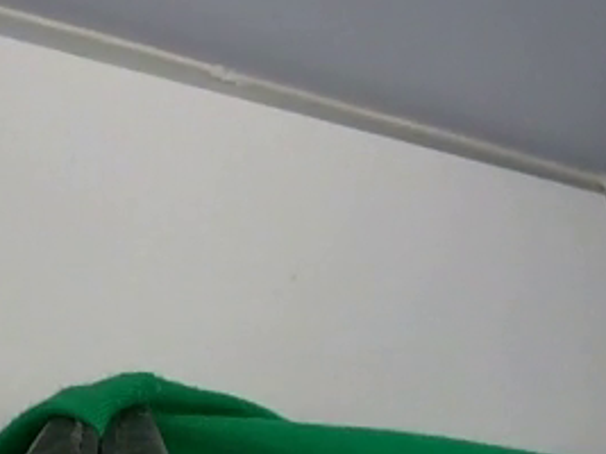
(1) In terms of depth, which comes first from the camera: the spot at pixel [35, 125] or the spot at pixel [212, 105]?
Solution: the spot at pixel [35, 125]
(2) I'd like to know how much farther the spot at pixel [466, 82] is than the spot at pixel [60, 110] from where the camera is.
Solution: 21.4 centimeters
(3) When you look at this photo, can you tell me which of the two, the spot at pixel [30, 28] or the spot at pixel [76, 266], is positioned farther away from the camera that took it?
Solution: the spot at pixel [30, 28]
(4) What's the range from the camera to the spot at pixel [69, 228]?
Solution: 68.5 centimeters
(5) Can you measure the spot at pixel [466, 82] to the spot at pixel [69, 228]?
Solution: 46.2 centimeters
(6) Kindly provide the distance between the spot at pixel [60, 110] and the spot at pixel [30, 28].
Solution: 9.3 centimeters
